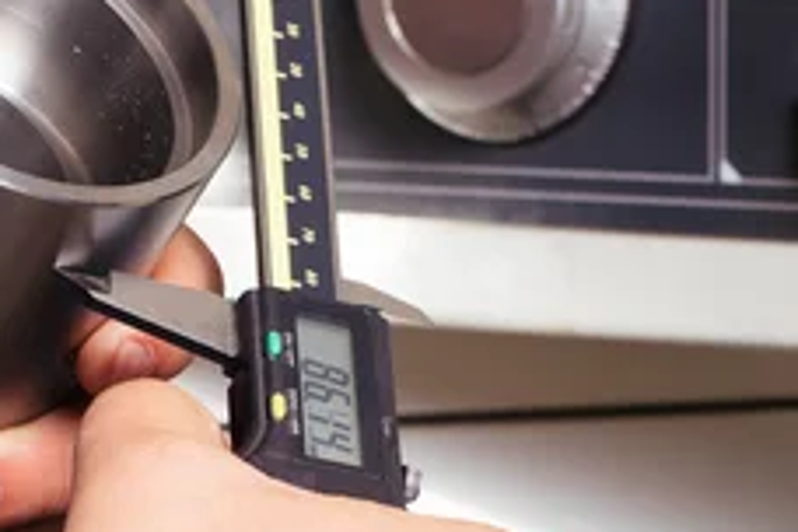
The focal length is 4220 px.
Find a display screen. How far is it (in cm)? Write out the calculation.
Position in the image: (330, 393)
Opposite edges: (320, 320), (337, 463)
Size in the image = sqrt((337 - 320)^2 + (463 - 320)^2) = 144 px
True size: about 3.0 cm
Distance = focal length * true size / size in the image = 4220 * 3.0 / 144 = 87.9 cm
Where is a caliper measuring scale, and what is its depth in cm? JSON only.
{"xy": [288, 341], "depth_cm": 86.4}
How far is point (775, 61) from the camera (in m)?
1.003
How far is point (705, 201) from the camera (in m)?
1.015
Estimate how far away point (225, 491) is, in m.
0.828
